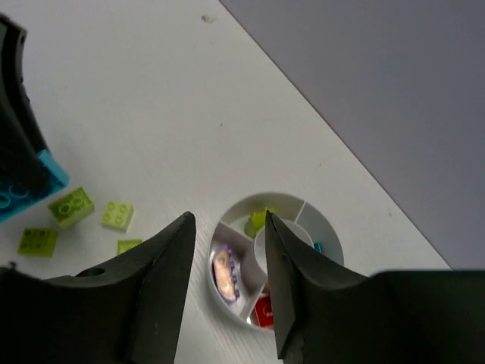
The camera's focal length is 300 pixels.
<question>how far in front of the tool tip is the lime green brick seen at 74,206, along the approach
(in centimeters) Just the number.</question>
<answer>13.6</answer>
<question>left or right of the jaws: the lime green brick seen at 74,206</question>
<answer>left</answer>
